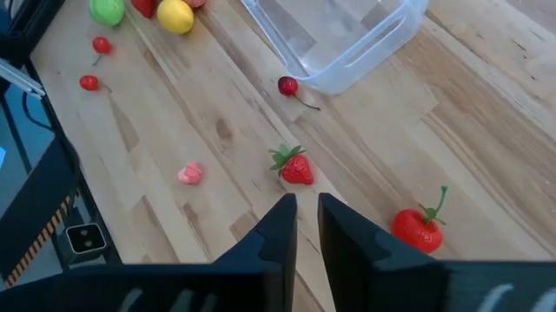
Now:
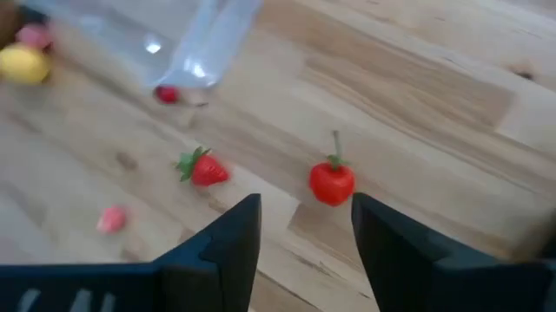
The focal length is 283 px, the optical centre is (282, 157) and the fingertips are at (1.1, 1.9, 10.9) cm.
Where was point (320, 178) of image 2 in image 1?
[407, 223]
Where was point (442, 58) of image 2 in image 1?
out of view
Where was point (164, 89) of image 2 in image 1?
[286, 81]
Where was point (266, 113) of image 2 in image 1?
[373, 140]
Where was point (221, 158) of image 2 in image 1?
[313, 163]
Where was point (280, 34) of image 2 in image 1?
[420, 73]
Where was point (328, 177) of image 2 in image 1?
[417, 226]
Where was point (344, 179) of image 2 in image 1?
[432, 235]
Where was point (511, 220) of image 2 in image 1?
out of view
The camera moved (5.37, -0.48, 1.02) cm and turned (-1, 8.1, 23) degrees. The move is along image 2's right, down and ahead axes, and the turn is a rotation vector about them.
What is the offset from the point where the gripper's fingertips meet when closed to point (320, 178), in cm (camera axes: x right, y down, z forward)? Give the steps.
In image 1: (407, 223)
Lens distortion: small
Corrected for the turn = (407, 223) rotated by (1, -8.1, -23) degrees = (376, 171)
Disparity in x = 376 - 320 = 56 px
Pixels from centre = 376 - 282 = 94 px
Depth = (focal length * move right - pixels from centre * move ahead) / disparity = (283 * 5.37 - 94 * 1.02) / 56 = (1519.71 - 95.88) / 56 = 1423.83 / 56 = 25.4 cm
Right of the camera = (x - centre x) * depth / focal length = (320 - 282) * 25.4 / 283 = 3.4 cm
Down from the camera = (y - centre y) * depth / focal length = (178 - 157) * 25.4 / 283 = 1.9 cm
Offset = (right, down, depth) - fingertips = (3.4, 1.9, 25.4) - (1.1, 1.9, 10.9) = (2.3, 0.0, 14.5) cm
Between the fingers? no
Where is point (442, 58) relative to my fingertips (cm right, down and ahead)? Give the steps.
In image 1: out of view, so can't triangulate
Depth by eye: about 23.9 cm
Right of the camera: about 13.7 cm
Down from the camera: about -8.5 cm
Offset = (right, down, depth) - fingertips = (13.7, -8.5, 23.9) - (1.1, 1.9, 10.9) = (12.6, -10.4, 13.0) cm
Between the fingers? no
